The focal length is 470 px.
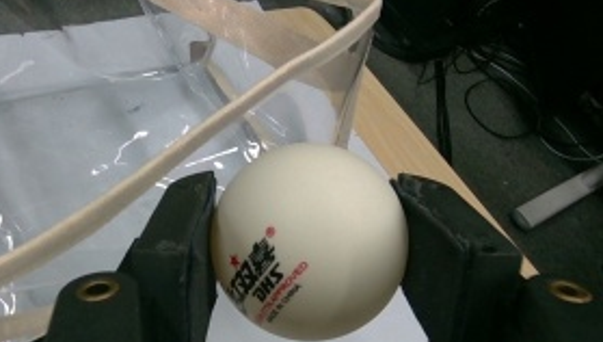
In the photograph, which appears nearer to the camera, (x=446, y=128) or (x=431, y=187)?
(x=431, y=187)

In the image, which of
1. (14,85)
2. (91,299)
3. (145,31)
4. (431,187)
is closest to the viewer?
(91,299)

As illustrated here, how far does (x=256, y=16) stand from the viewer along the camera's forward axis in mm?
286

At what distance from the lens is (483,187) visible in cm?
143.7

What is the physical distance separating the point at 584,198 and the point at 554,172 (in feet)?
0.383

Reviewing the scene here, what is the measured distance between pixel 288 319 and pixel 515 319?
3.5 cm

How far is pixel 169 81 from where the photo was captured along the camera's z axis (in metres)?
0.419

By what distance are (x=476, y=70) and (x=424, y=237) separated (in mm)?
1829

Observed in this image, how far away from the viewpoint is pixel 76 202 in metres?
0.327

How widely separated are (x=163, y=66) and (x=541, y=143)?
1.535m

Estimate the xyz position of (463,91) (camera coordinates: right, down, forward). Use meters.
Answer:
(0.556, -0.271, 1.669)

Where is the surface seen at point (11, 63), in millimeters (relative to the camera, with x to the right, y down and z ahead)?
(-236, -88, 368)

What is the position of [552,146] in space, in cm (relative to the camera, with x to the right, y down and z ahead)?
(83.8, -8.2, 163.7)

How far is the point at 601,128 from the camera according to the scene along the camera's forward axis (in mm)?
1709

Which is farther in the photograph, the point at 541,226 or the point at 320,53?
the point at 541,226

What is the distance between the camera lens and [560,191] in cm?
148.5

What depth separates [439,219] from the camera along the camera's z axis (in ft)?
0.261

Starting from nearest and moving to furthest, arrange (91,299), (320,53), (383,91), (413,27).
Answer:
(91,299) < (320,53) < (383,91) < (413,27)

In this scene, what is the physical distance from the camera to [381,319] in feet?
1.165

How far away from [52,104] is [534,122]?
1.642 m

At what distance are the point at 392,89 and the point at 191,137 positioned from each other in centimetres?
146.1

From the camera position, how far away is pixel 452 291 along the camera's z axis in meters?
0.074
